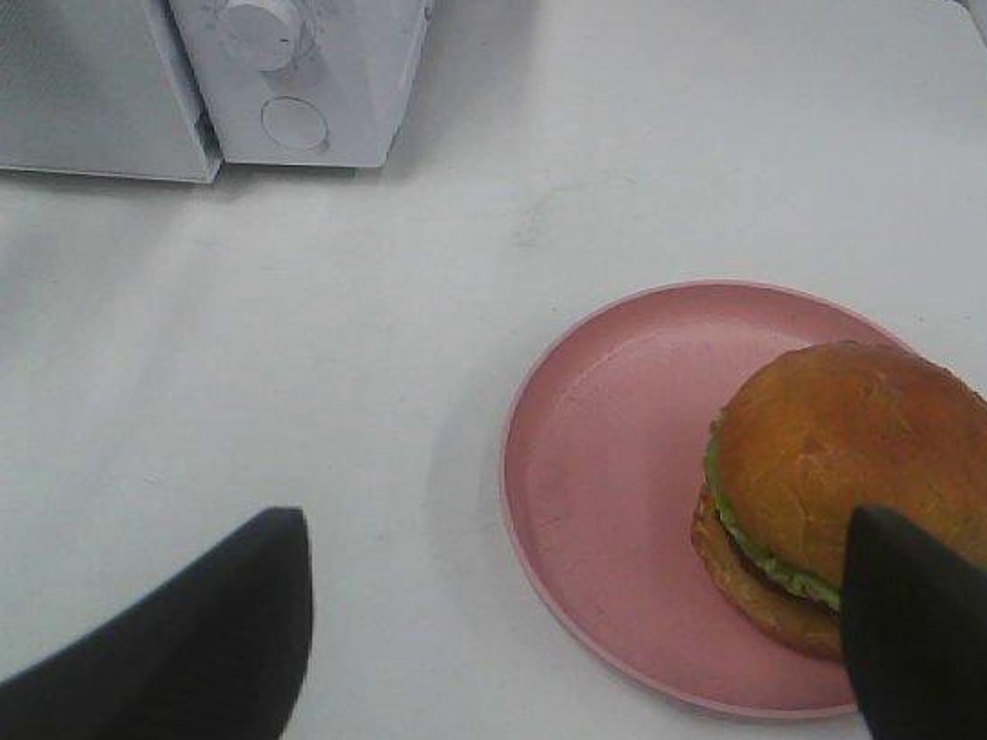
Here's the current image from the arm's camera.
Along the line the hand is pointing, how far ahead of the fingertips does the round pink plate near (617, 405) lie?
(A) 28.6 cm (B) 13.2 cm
A
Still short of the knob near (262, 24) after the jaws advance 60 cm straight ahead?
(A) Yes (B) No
B
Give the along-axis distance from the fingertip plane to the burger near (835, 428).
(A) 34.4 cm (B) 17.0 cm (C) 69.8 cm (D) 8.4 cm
B
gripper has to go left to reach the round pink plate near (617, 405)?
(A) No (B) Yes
A
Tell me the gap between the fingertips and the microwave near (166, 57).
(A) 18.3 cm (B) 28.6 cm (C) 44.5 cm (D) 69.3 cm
C
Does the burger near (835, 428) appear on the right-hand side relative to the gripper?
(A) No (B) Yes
B
